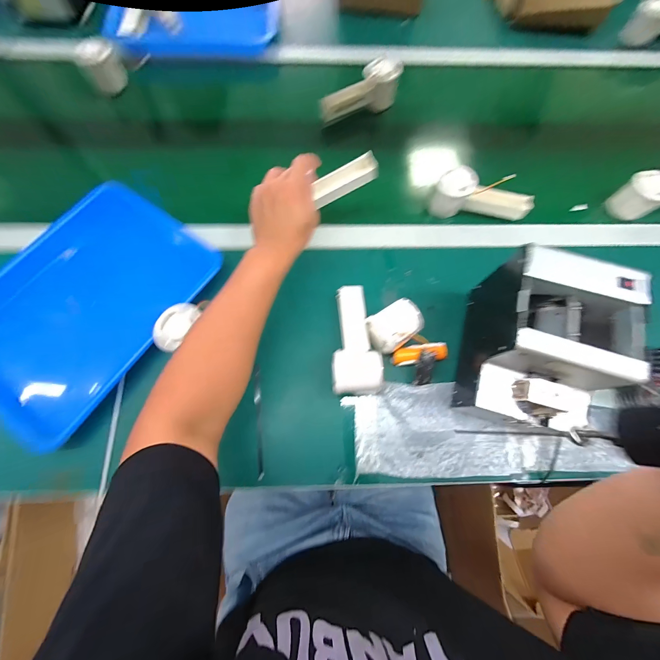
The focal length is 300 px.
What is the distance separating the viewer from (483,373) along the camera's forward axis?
353 millimetres

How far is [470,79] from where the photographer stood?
4.813 ft

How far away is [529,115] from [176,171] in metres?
1.707

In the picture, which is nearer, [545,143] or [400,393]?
[400,393]

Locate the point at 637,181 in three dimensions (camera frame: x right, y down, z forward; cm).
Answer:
(49.1, -23.8, 48.3)

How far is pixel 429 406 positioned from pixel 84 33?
3.321 feet

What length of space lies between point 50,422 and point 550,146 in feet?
5.265

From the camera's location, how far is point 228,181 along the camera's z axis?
28.30 inches

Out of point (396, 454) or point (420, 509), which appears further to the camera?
point (420, 509)

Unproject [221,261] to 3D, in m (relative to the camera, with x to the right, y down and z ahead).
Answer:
(-0.158, -0.100, 0.439)

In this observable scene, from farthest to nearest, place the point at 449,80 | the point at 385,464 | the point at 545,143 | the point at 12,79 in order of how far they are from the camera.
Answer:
1. the point at 449,80
2. the point at 545,143
3. the point at 12,79
4. the point at 385,464

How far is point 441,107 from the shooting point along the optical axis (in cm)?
157.7

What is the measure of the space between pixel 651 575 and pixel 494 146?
1.608 m

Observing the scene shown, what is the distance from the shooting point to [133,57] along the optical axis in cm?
56.0

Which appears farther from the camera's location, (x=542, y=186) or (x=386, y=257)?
(x=542, y=186)

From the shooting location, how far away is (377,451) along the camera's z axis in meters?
0.404

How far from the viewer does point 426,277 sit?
1.554 ft

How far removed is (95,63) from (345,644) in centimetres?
87.9

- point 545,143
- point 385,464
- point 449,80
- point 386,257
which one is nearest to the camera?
point 385,464

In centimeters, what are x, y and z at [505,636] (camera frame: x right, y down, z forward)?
(16.2, 28.3, 27.9)

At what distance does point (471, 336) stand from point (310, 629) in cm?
36.1

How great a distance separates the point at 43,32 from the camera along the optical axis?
61.5 centimetres

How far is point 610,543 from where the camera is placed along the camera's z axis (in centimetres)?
22.4
